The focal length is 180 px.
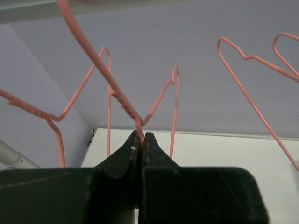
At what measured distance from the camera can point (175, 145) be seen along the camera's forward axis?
599 mm

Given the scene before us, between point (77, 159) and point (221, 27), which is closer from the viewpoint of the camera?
point (221, 27)

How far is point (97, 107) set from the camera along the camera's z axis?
0.610 metres

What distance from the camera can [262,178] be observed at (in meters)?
0.494

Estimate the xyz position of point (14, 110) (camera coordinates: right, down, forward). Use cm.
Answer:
(-31.5, -1.0, 42.1)

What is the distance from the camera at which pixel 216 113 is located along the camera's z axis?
0.529 meters

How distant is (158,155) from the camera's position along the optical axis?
9.2cm

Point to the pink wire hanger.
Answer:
(122, 100)

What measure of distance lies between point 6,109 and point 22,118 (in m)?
0.043

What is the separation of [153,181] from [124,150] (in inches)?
2.74

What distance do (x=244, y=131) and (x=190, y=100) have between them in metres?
0.214

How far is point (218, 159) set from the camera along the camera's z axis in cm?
54.7

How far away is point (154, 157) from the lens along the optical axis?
89mm

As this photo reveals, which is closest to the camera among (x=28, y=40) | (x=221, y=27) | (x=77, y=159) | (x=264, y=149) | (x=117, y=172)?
(x=117, y=172)

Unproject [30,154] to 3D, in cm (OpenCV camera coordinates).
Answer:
(-30.9, 10.3, 46.3)

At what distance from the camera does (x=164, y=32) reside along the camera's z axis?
365mm

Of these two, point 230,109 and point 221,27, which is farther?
point 230,109

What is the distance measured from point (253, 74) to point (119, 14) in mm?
312
